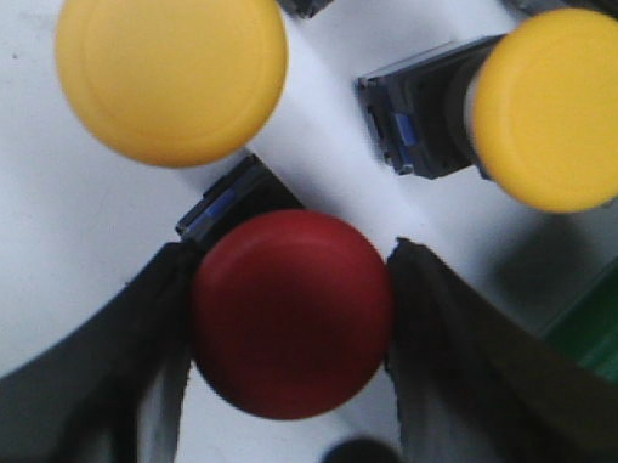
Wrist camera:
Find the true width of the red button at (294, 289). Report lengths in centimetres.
3.7 centimetres.
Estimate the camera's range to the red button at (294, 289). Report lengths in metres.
0.107 metres.
